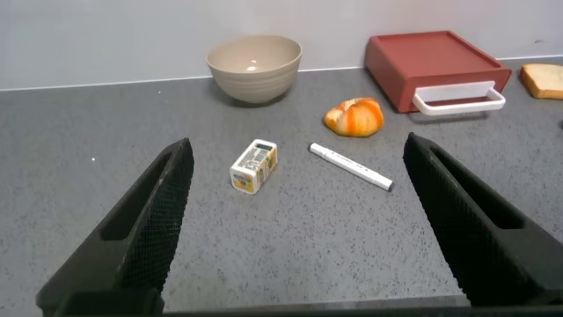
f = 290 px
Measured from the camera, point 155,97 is 66 cm away.
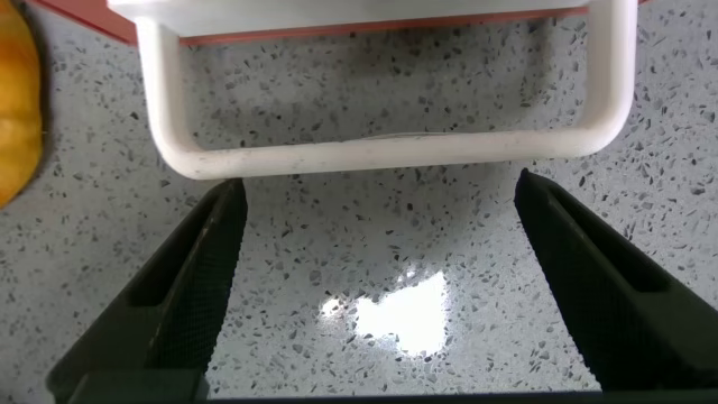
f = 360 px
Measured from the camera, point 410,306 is 16 cm away.
